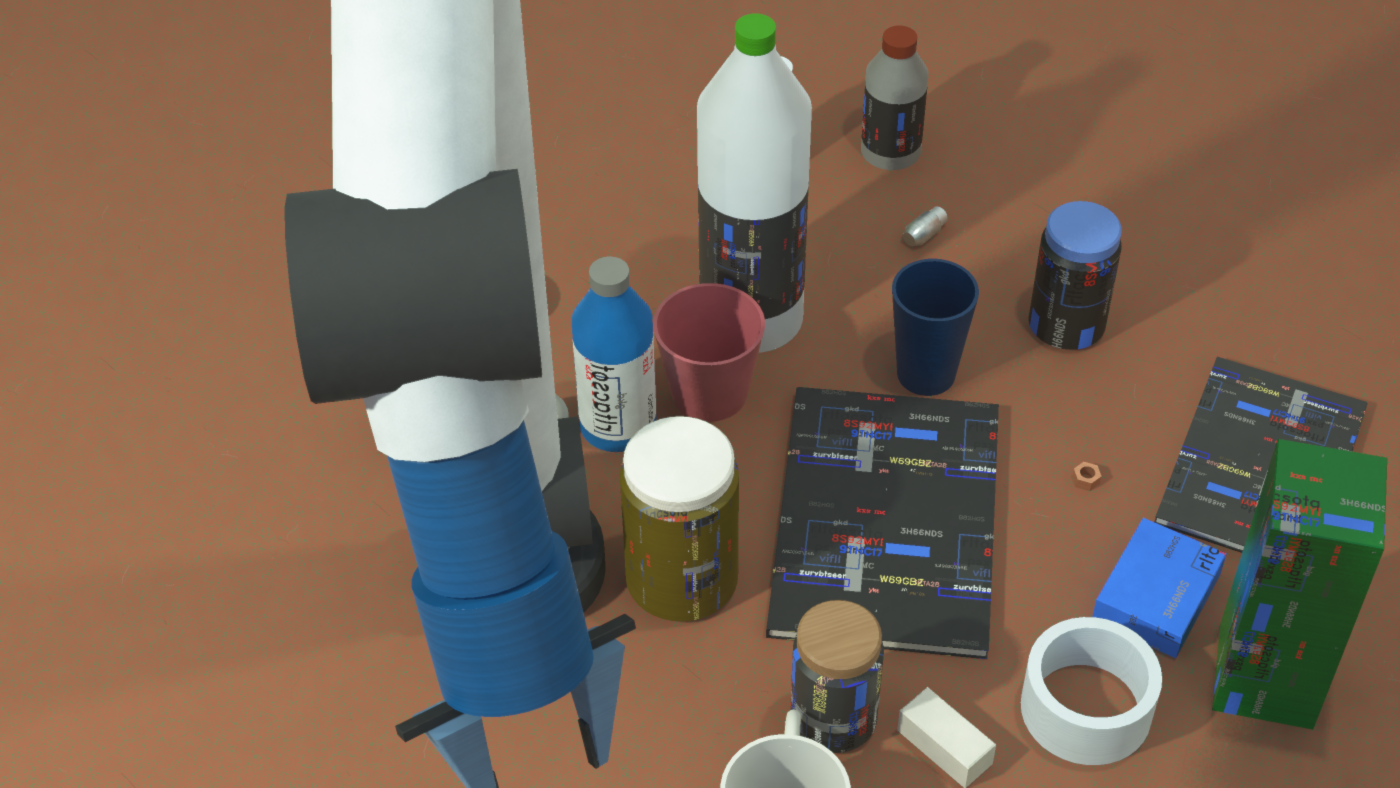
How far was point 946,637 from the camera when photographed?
5.098 feet

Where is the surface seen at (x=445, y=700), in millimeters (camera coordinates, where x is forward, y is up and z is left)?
(1024, -149, 124)

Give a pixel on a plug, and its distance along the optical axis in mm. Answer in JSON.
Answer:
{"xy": [925, 226], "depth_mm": 1826}

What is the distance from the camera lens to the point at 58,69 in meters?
2.005

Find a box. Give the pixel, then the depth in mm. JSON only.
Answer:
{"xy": [1300, 582], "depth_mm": 1393}

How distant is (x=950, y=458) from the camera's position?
1666mm

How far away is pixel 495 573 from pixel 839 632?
1.661 ft

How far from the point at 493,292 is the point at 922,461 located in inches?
31.85

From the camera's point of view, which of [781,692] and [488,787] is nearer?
[488,787]

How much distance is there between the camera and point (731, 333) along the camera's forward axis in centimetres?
171.7

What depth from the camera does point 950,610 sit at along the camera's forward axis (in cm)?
157.0

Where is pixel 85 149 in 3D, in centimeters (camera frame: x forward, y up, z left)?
(193.0, 22.5, 56.4)

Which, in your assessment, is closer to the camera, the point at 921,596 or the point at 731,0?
the point at 921,596

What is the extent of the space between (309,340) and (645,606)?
2.324 feet

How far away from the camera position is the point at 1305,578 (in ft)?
4.555

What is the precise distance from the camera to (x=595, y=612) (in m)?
1.586

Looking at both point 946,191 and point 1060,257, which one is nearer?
point 1060,257

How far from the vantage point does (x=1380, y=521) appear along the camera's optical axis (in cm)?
136.2

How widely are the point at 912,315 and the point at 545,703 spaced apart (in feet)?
2.349
